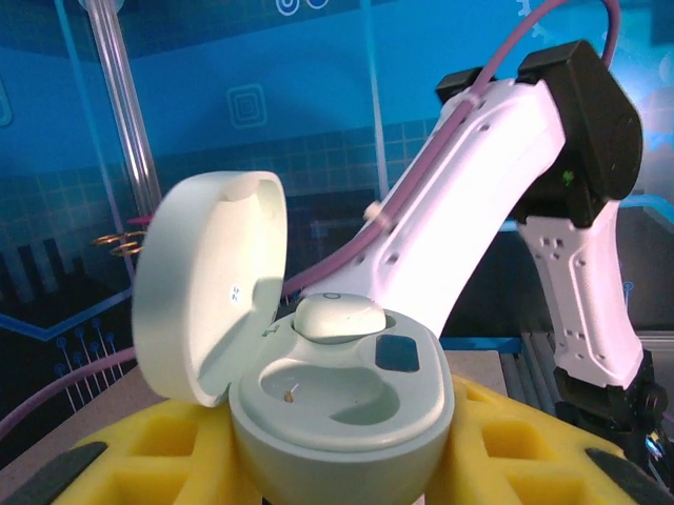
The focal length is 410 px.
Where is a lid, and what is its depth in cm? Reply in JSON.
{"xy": [212, 262], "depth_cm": 7.9}
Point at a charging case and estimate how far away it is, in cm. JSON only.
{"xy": [338, 389], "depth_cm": 7.5}
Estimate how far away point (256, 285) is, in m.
0.098
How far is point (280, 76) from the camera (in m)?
0.746
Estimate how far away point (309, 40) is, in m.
0.716
